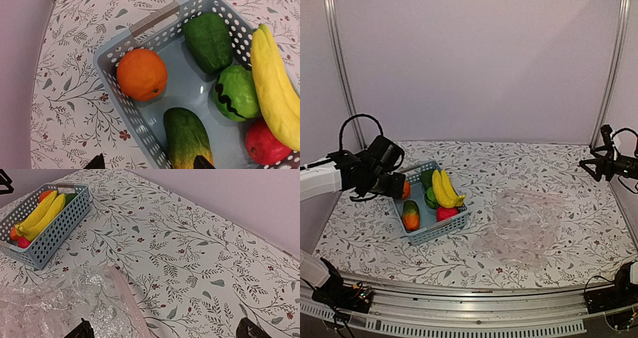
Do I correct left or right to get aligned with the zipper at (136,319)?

left

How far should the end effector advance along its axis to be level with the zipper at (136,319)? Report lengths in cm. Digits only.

16.2

